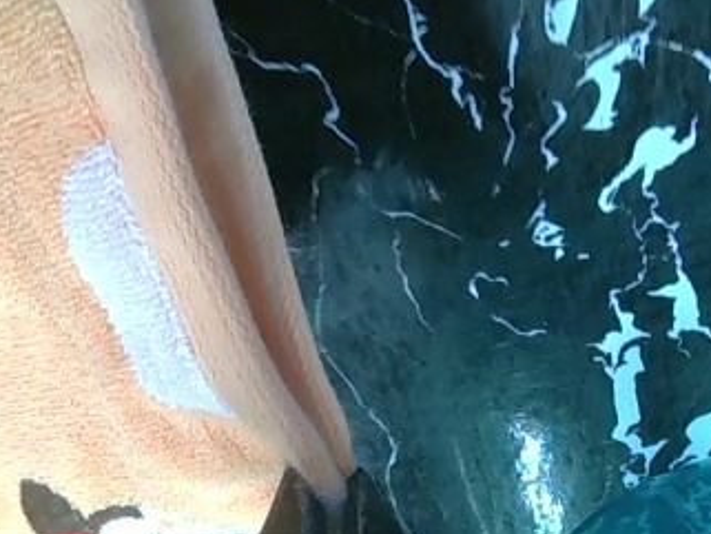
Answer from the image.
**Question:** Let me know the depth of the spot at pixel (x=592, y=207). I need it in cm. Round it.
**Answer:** 18

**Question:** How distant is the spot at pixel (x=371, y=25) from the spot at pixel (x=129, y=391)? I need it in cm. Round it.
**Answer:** 9

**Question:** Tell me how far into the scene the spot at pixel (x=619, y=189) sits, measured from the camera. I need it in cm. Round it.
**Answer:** 18

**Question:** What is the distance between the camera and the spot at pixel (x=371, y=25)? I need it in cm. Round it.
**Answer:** 16

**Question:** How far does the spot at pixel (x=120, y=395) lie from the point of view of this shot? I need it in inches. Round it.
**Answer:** 7

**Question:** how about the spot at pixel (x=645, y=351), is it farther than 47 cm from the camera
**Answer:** no

